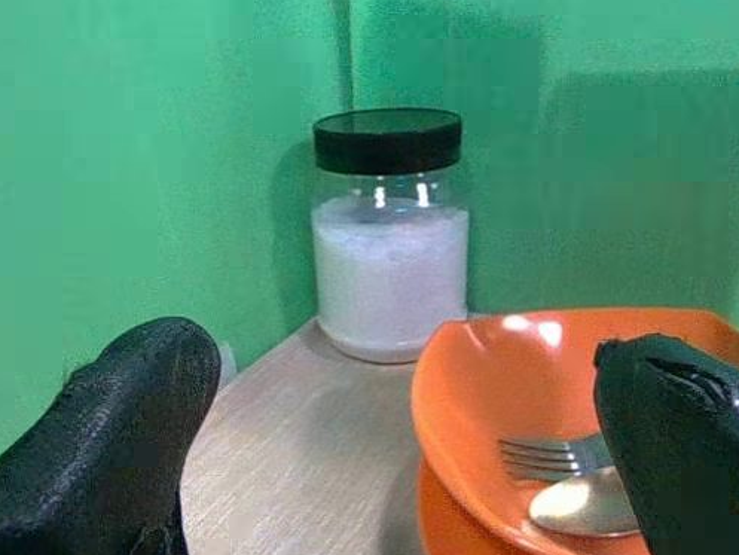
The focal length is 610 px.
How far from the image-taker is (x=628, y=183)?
0.395 m

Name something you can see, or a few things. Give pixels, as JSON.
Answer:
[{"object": "bowl", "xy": [540, 390]}]

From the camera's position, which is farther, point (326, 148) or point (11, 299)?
point (326, 148)

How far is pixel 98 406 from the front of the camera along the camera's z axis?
6.8cm

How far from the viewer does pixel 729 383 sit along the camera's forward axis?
2.92 inches

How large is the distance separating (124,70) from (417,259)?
7.73 inches

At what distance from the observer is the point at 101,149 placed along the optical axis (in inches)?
11.43

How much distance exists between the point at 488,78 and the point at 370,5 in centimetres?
9.7

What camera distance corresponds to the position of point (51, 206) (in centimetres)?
27.2

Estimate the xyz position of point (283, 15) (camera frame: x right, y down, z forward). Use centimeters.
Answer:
(-5.5, -16.5, 38.8)

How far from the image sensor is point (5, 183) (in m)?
0.253

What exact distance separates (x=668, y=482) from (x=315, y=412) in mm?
292

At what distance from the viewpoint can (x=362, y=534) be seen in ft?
0.899

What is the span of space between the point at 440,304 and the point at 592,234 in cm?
11.4

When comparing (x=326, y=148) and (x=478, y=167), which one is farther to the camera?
(x=478, y=167)

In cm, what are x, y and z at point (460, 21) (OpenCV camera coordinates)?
(5.9, -16.7, 40.4)

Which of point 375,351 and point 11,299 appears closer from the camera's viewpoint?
point 11,299

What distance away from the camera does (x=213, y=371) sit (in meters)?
0.096
